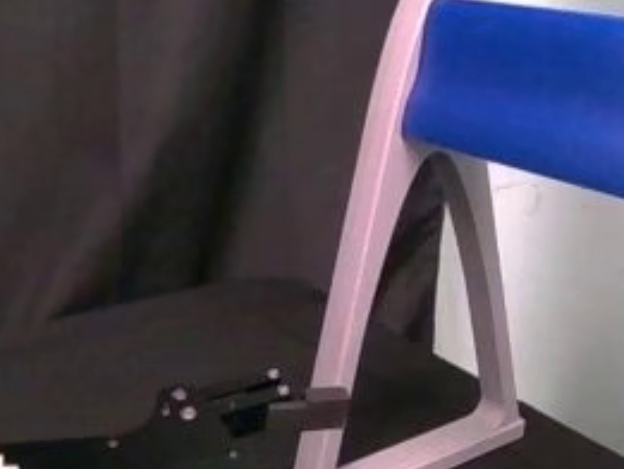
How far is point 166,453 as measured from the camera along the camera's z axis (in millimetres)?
344

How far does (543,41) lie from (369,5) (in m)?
0.459

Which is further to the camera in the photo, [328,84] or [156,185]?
[328,84]

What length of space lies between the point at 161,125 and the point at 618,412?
1.757 feet

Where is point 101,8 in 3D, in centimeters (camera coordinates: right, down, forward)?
(-15.3, -16.6, 73.4)

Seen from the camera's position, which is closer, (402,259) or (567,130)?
(567,130)

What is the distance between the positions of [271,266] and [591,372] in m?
0.356

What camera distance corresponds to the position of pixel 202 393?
0.372m

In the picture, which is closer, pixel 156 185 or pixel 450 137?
pixel 450 137

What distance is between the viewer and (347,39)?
0.841 m

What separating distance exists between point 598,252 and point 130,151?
1.501 feet

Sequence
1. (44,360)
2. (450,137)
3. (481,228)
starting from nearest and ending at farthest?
(450,137)
(481,228)
(44,360)

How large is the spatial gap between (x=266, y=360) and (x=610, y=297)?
0.397 meters

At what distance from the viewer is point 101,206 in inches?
30.29

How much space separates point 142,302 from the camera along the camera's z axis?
0.793 m

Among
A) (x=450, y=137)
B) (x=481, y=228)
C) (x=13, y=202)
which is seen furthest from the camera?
(x=13, y=202)

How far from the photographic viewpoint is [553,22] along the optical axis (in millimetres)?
395

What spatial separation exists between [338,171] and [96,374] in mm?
301

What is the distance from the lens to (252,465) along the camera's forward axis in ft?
1.831

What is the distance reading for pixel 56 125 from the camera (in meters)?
0.748

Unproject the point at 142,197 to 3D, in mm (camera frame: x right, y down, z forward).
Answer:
(-133, -28, 775)

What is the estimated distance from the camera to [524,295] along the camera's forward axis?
1.013m

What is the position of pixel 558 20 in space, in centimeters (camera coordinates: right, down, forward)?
(10.4, -9.0, 39.4)
